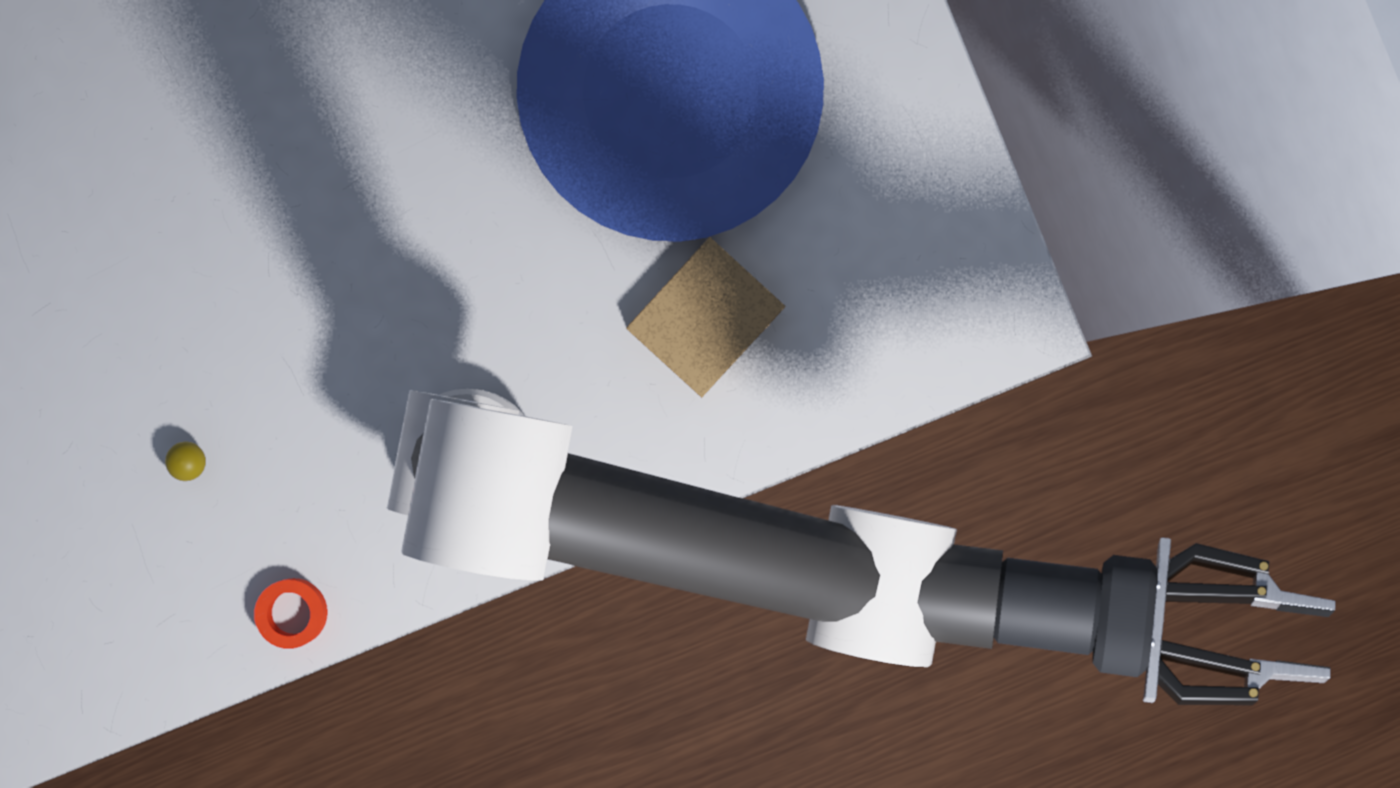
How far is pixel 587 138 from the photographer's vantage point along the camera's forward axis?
149.0cm

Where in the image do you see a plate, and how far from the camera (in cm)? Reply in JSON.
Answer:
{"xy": [670, 109], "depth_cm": 149.2}

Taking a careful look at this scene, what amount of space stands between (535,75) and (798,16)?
0.654 feet

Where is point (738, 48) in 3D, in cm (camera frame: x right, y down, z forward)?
(2.9, -25.8, 149.3)

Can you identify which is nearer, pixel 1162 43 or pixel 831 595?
pixel 831 595

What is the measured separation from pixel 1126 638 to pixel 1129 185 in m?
0.65

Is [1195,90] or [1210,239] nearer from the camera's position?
[1195,90]

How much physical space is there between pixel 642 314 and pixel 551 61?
20.1cm

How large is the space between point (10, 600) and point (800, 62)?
2.328 ft

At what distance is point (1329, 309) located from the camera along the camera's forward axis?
7.988 ft

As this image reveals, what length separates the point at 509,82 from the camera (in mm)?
1497

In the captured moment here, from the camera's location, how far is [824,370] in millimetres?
1493

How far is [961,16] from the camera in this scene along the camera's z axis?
2108 millimetres

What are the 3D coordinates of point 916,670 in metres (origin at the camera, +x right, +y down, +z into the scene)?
(0.262, 0.335, 2.426)

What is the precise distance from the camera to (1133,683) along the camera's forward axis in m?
2.43

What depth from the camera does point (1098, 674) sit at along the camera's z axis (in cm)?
242.7

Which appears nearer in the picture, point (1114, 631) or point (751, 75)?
point (1114, 631)

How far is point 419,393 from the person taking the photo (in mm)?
1354
